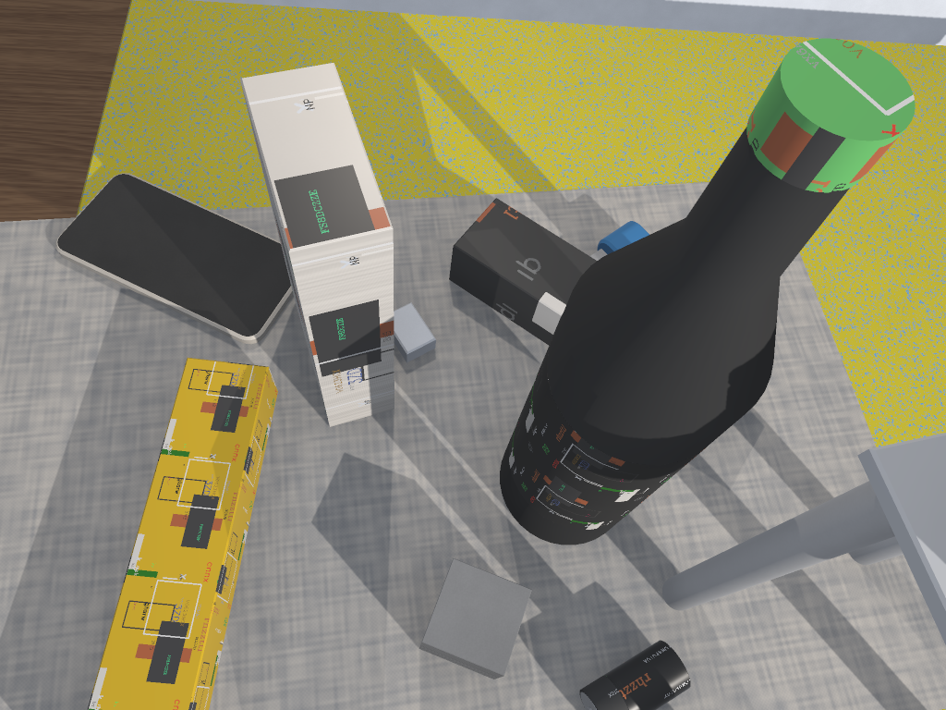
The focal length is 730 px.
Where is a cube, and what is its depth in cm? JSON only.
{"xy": [476, 619], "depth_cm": 35.0}
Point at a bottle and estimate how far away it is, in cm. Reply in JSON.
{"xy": [695, 302], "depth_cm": 21.3}
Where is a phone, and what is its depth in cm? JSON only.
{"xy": [181, 257], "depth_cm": 46.0}
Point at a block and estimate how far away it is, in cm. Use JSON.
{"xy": [411, 333], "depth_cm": 44.6}
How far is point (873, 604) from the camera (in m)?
0.414
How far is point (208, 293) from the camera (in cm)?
45.1
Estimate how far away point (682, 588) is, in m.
0.377
